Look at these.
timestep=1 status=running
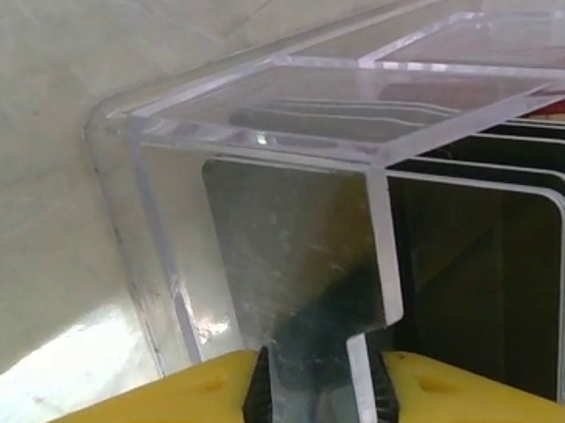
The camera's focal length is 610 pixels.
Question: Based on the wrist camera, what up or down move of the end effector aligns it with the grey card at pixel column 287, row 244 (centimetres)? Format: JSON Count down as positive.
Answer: {"down_cm": -2.8}

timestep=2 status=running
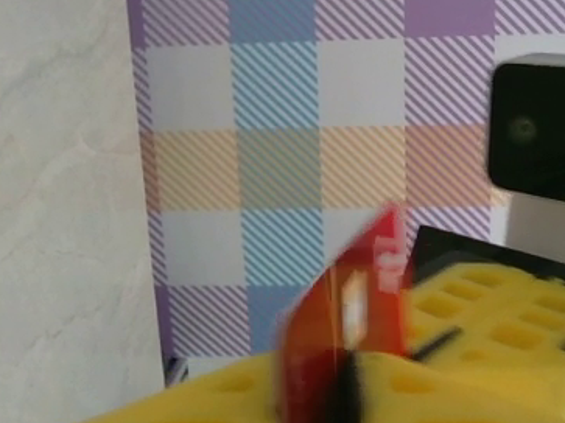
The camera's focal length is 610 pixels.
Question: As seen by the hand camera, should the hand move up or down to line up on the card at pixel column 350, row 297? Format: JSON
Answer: {"estimate": "up"}

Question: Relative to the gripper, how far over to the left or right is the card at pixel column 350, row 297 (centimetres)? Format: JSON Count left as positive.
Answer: {"left_cm": -0.4}

